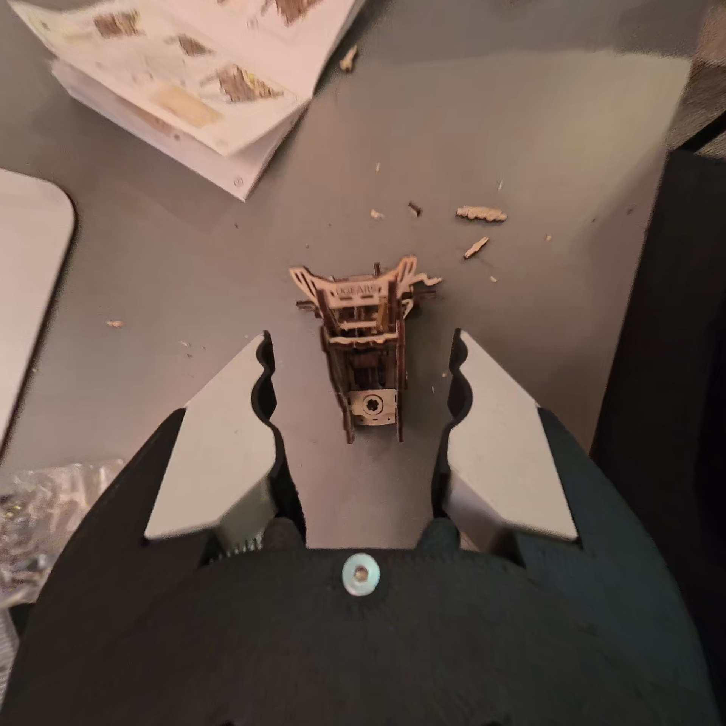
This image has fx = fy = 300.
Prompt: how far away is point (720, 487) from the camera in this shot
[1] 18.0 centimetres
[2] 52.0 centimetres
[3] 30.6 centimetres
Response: [1] 18.0 centimetres

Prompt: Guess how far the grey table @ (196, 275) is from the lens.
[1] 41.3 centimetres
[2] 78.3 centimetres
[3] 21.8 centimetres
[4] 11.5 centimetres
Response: [3] 21.8 centimetres

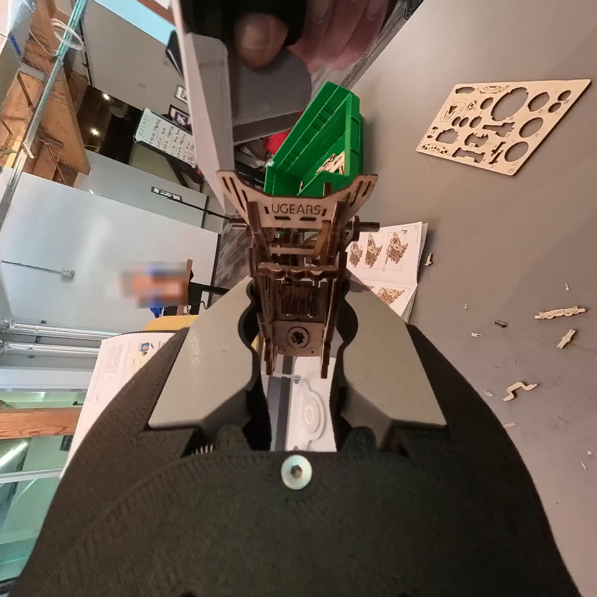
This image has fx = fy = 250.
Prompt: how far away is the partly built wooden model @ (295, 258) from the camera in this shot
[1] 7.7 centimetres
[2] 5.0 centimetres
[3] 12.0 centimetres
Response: [3] 12.0 centimetres

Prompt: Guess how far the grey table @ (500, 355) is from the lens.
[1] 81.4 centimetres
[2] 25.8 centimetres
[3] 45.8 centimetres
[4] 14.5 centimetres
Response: [2] 25.8 centimetres

